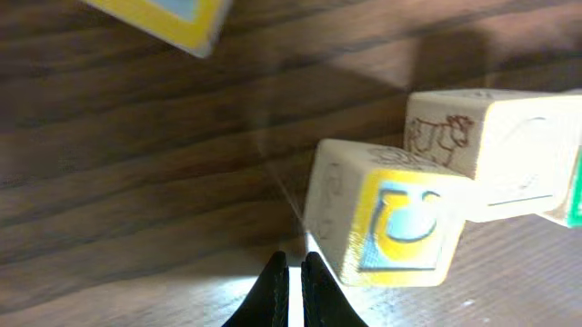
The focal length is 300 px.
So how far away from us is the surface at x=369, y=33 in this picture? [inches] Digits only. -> 3.3
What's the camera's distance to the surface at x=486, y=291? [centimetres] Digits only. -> 12.9
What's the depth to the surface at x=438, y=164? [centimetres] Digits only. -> 7.8
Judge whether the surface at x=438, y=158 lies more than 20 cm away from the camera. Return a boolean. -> False
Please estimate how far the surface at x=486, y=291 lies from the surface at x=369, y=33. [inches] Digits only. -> 4.8
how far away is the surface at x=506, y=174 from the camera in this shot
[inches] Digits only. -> 2.8
